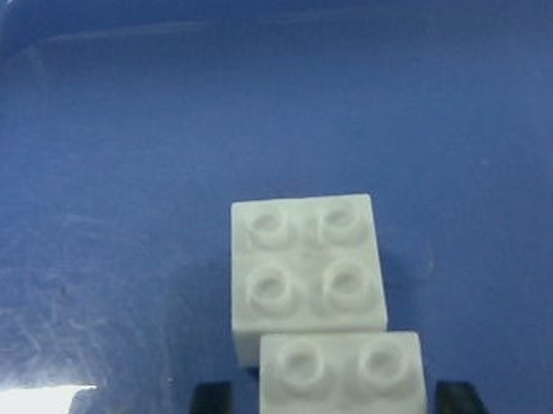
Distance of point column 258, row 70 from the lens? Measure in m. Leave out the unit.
0.229
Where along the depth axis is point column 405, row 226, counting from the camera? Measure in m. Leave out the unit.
0.196
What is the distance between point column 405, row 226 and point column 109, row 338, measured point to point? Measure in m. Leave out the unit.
0.077
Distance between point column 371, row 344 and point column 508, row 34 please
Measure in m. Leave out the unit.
0.122
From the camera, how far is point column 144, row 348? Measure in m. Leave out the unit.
0.181
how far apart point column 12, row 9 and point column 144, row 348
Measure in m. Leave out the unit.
0.131
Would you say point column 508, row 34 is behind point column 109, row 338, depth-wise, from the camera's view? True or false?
true
